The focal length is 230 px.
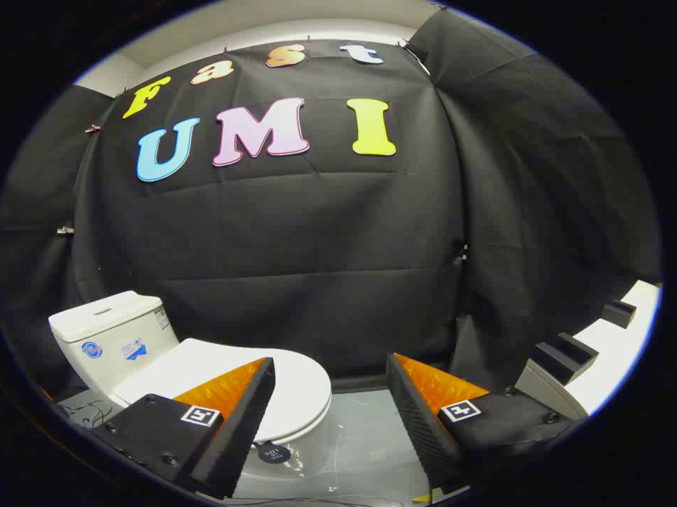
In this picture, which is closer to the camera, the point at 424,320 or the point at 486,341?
the point at 486,341

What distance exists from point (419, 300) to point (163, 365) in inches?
35.22

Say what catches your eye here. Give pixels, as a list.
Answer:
- toilet tank (112,338)

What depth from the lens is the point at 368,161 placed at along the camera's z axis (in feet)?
2.605

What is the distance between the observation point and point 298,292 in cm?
80.5

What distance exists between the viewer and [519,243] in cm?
60.2

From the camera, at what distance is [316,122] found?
758mm

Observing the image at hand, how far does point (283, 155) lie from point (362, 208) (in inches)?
14.29

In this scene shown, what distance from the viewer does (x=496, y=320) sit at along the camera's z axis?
66.6 cm

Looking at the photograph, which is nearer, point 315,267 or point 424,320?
point 315,267

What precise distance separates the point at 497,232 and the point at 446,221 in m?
0.218

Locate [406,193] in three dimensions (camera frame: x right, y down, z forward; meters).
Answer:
(0.256, -0.261, 0.818)

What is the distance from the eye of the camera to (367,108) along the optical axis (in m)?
0.771

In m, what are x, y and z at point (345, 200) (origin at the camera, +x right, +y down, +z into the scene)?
(0.024, -0.216, 0.797)

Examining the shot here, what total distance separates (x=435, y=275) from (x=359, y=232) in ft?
1.203

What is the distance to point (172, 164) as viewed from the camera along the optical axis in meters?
0.696

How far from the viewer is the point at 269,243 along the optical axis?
30.69 inches
